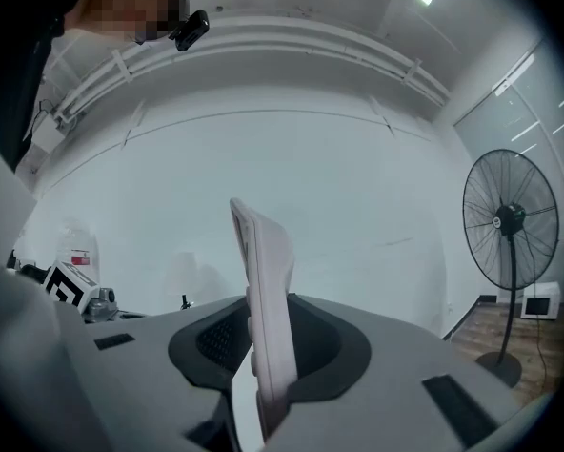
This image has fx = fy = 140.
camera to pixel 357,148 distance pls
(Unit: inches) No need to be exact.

Approximately 36in

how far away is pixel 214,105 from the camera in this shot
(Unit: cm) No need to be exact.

Approximately 88cm

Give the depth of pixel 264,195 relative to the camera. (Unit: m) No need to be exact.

Approximately 0.76m

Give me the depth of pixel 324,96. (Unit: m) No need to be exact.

Approximately 1.02m

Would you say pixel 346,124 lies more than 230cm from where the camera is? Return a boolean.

False

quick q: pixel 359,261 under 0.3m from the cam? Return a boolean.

False

